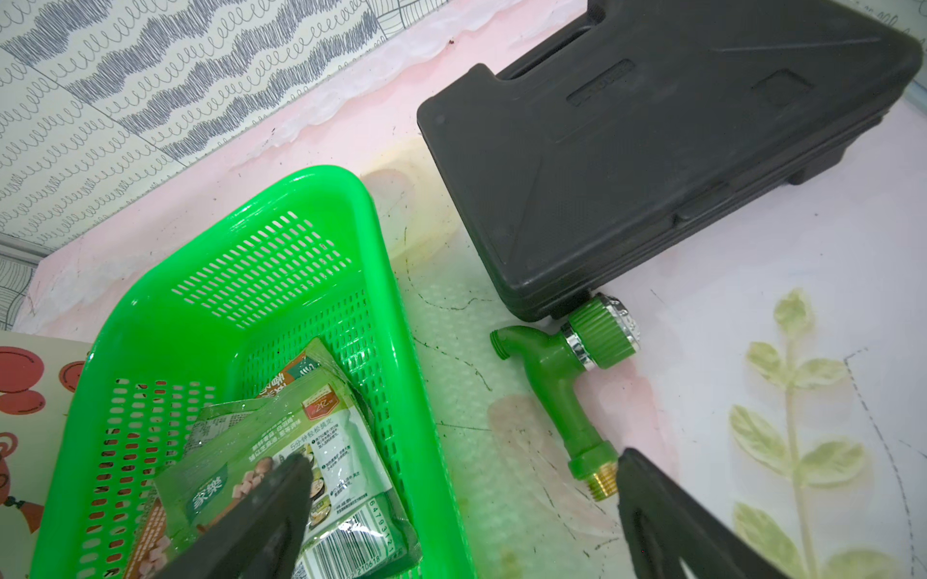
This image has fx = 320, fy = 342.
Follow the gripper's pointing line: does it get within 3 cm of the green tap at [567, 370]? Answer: nope
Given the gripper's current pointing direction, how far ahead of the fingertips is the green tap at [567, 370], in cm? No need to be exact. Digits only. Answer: 9
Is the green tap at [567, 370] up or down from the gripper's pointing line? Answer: down
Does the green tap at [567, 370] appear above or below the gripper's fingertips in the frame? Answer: above
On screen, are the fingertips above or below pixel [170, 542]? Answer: above
